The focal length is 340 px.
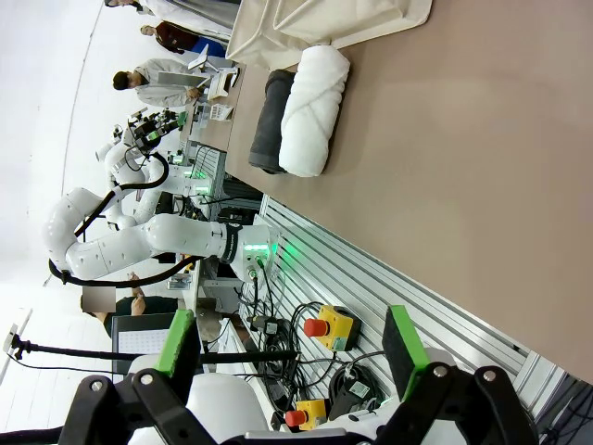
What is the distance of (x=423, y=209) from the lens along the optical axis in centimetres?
36.4

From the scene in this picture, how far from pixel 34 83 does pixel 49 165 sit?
1.519 meters

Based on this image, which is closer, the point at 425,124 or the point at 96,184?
the point at 425,124

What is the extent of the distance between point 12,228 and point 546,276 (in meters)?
6.409

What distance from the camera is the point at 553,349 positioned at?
208 mm

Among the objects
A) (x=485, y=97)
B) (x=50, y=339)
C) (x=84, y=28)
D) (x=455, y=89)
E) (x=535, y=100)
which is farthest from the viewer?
(x=84, y=28)

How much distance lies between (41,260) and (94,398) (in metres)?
6.157

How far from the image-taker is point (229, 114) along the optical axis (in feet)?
6.791

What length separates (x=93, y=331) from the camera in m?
3.874

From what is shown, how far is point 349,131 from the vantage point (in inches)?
20.03

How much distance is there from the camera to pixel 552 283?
0.220m

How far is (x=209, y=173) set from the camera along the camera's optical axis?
7.515 ft

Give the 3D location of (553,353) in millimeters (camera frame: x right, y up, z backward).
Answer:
(213, -103, -207)

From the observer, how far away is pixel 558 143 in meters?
0.221

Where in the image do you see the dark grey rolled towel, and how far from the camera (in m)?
(270, 115), 0.648 m

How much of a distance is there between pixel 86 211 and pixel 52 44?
5.751 metres

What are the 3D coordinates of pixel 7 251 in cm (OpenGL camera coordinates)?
(-495.0, -37.3, -417.0)

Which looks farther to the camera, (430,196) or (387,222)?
(387,222)

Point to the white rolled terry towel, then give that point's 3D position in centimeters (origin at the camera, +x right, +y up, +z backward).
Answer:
[315,111], at (2.8, 18.6, -50.6)
